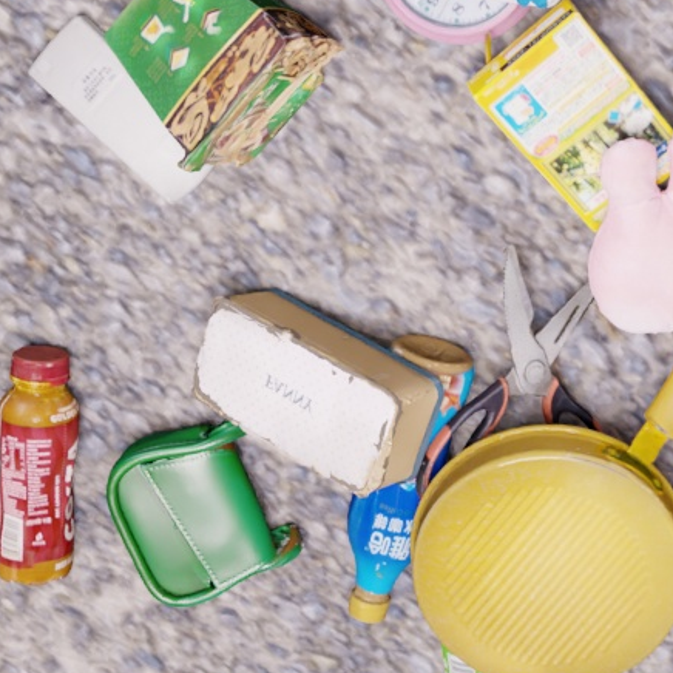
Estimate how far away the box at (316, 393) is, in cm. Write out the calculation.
Edge pixels: (205, 333), (423, 449)
Actual size ≈ 17.1 cm
Apparent size = √((423 - 205)² + (449 - 333)²) = 247 px
Focal length ≈ 1420 px
Distance from the camera = focal length · actual size / apparent size = 1420 · 17.1 / 247 = 98.3 cm
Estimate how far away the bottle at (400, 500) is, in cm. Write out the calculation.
Edge pixels: (439, 338), (365, 623)
Actual size ≈ 21.6 cm
Apparent size = √((439 - 365)² + (623 - 338)²) = 294 px
Distance from the camera = focal length · actual size / apparent size = 1420 · 21.6 / 294 = 104.3 cm
